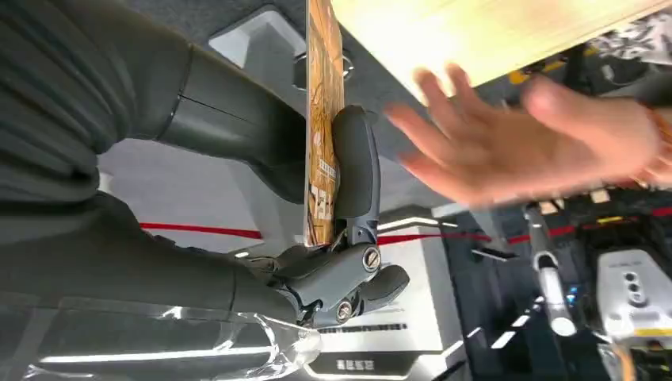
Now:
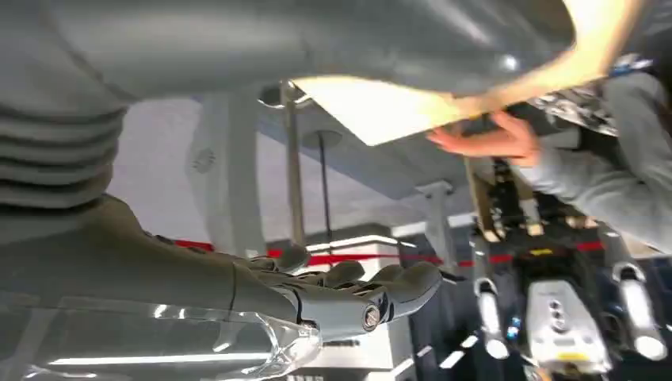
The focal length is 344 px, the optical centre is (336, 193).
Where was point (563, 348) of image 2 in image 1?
[643, 324]
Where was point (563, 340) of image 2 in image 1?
[644, 314]
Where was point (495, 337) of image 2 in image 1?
[560, 314]
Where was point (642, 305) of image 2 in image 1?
out of view
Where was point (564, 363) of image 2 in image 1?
[646, 340]
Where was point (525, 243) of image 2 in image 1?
[590, 211]
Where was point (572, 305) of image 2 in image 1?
[651, 275]
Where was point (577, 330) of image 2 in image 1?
[658, 303]
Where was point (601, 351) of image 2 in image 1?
out of view
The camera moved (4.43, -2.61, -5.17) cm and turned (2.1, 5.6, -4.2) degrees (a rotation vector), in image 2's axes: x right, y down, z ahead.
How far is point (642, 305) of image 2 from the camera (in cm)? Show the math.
In image 1: out of view, so can't triangulate
Depth ≈ 142.5 cm
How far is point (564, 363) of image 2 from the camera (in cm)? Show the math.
In image 1: (646, 340)
Lens distortion: small
Corrected for the turn = (646, 340) rotated by (-2.1, -5.6, 4.2) degrees = (583, 363)
Parallax in x = 583 − 564 = 19 px
Pixels from centre = 583 − 336 = 247 px
Depth = (focal length × move right − pixels from centre × move ahead) / parallax = (344 × 4.43 − 247 × (-5.17)) / 19 = (1523.92 − (-1276.99)) / 19 = 2800.91 / 19 = 147.4 cm
